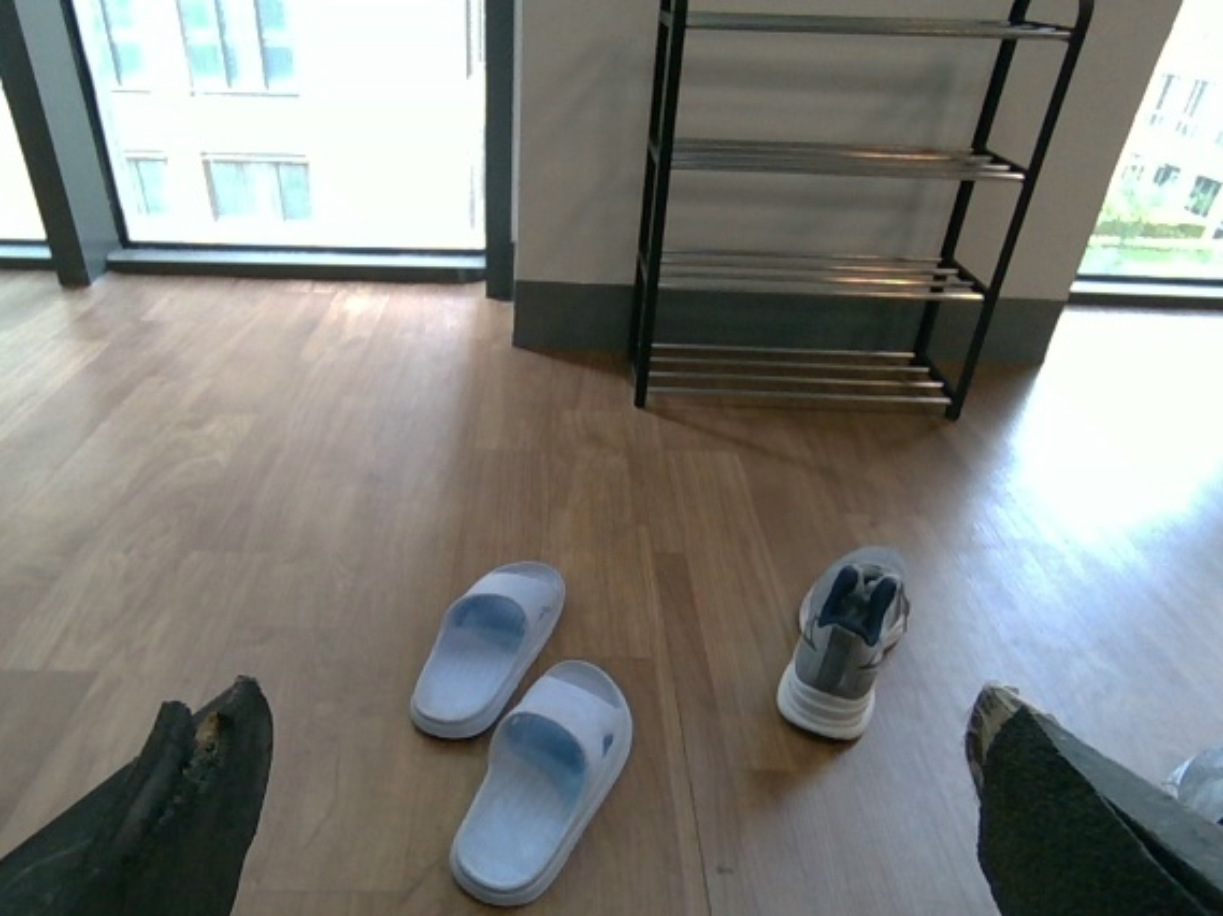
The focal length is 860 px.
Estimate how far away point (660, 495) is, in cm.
109.0
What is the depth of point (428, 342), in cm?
155.3
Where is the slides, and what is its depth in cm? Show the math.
Position in the image: (544, 775)
Endpoints: (472, 895), (605, 672)
Span in the image = √((605 - 472)² + (895 - 672)²) = 260 px
Actual span ≈ 21.2 cm
Depth = focal length · actual span / span in the image = 860 · 21.2 / 260 = 70.1 cm
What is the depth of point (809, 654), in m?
0.750
